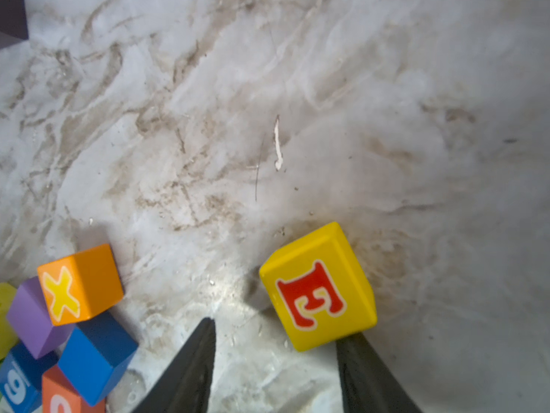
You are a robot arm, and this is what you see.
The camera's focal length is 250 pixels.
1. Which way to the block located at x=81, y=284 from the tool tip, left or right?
I'd say left.
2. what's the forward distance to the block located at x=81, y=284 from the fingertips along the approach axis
About 2.0 cm, forward only.
